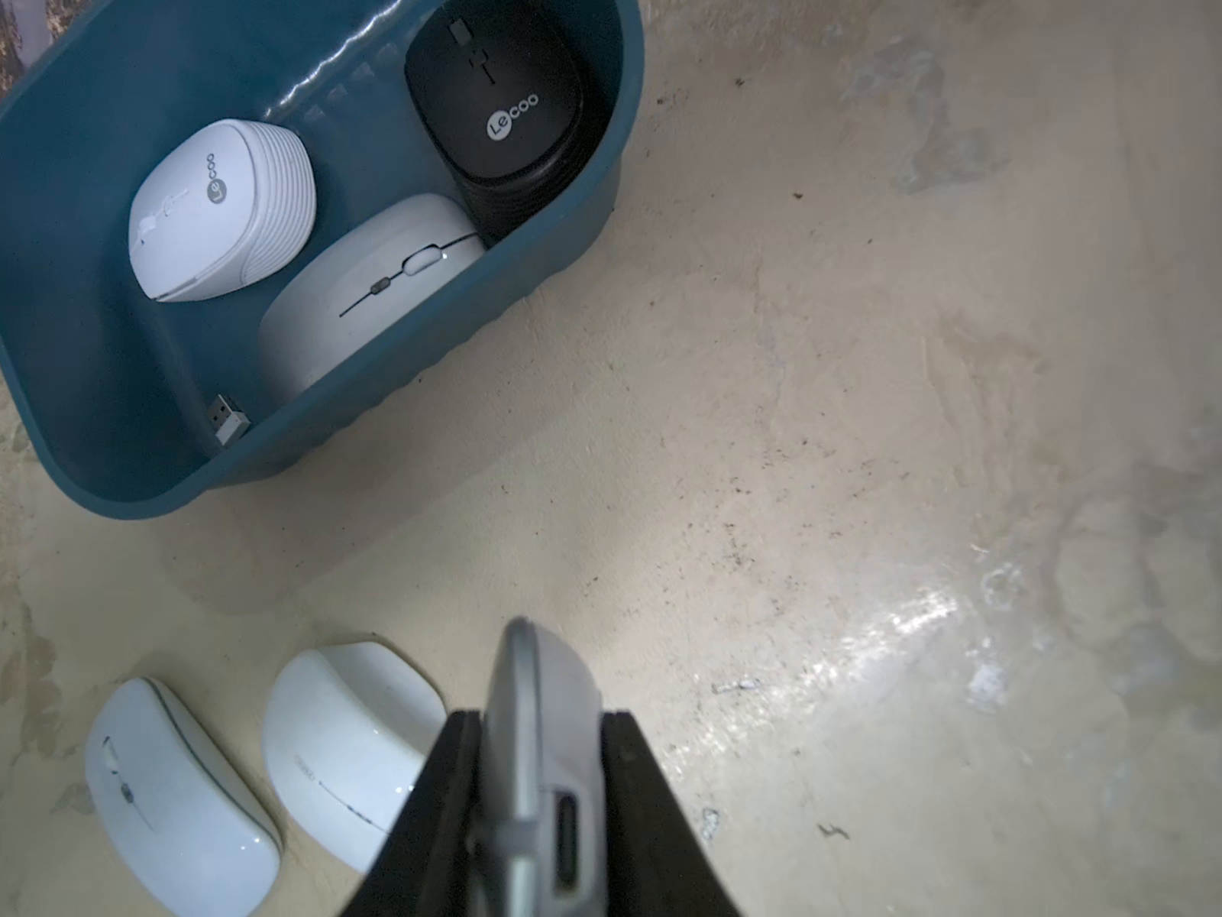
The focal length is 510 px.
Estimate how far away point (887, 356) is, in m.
0.177
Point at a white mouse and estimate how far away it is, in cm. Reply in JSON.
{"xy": [194, 835], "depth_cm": 20.7}
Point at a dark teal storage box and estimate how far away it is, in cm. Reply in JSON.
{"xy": [117, 364], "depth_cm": 22.1}
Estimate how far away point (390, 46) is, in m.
0.210
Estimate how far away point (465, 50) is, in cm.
18.1
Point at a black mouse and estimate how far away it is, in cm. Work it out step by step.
Position in the image: (504, 93)
Edges: (433, 140), (581, 62)
Apparent size = √((581 - 433)² + (140 - 62)²) = 167 px
Actual size ≈ 5.5 cm
Distance = focal length × actual size / apparent size = 510 × 5.5 / 167 = 16.8 cm
